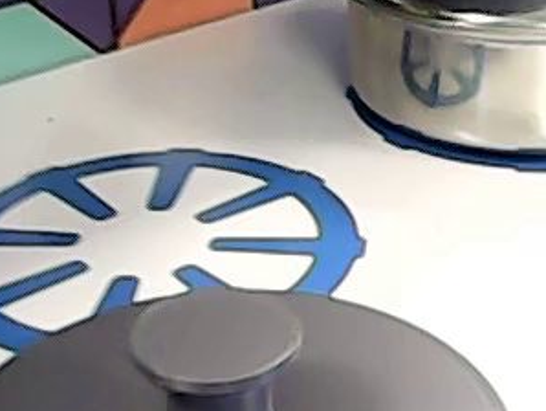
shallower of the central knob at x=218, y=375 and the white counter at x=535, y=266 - The central knob.
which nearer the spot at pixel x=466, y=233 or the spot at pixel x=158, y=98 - The spot at pixel x=466, y=233.
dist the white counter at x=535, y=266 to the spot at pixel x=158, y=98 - 144 millimetres.
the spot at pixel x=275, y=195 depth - 294 millimetres.
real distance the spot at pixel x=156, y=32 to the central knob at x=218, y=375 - 250 millimetres.
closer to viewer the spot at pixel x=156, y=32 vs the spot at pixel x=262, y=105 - The spot at pixel x=262, y=105.
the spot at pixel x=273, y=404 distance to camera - 206 millimetres.
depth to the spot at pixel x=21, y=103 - 363 millimetres.
